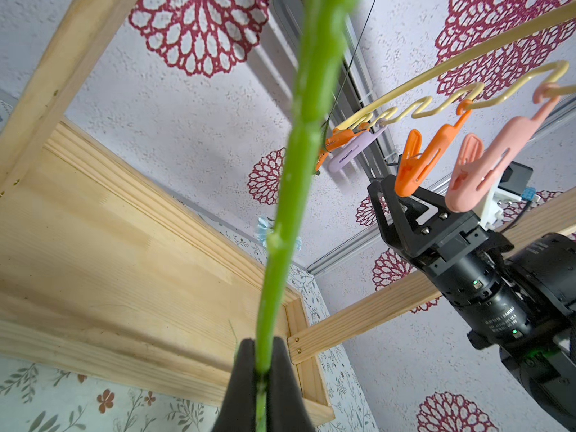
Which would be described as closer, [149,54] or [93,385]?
[93,385]

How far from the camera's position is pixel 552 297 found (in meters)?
0.246

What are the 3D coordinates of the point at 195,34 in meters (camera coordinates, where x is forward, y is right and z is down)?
(0.340, -0.137, -0.249)

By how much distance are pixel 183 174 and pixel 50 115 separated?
0.321 metres

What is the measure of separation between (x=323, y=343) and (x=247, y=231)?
1.113ft

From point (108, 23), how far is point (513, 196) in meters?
0.373

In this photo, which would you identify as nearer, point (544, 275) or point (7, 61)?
point (544, 275)

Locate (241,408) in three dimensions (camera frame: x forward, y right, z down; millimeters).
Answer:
(61, -12, 46)

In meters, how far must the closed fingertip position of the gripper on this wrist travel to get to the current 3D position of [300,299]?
0.515

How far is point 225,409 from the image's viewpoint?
2.37 inches

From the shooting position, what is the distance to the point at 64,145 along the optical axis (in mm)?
281

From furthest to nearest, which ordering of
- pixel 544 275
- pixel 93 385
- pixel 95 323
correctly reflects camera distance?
pixel 544 275 > pixel 95 323 > pixel 93 385

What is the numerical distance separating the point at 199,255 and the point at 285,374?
0.386 meters

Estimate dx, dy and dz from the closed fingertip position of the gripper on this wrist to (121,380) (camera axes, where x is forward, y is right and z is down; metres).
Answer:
(0.126, -0.153, 0.100)

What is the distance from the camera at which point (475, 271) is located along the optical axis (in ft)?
0.812

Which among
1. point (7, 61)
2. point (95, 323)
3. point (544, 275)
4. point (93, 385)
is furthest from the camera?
point (7, 61)

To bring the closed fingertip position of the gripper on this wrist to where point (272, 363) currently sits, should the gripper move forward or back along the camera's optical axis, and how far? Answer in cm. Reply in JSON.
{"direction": "back", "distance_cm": 1.9}

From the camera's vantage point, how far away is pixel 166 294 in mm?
319

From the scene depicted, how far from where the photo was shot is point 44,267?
0.216m

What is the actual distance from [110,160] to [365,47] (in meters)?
0.461

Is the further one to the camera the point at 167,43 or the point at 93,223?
the point at 167,43

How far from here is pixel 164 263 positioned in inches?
13.58

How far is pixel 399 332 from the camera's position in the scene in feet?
2.558

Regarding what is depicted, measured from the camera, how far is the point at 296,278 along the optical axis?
75.7 centimetres

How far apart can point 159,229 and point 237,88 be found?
10.27 inches

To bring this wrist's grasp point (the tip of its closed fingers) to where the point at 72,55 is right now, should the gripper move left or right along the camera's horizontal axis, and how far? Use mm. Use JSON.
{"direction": "left", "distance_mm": 133}

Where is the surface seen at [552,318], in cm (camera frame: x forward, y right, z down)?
(25.3, 24.9, 9.0)
